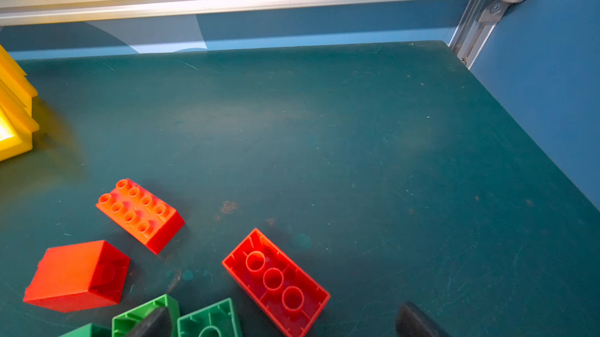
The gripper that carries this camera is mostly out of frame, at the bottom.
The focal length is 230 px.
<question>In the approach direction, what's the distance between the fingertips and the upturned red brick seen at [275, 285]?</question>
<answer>4.3 centimetres</answer>
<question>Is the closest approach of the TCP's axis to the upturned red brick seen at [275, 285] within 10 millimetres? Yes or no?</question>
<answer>No</answer>
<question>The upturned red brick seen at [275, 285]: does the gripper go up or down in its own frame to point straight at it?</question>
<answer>Down</answer>
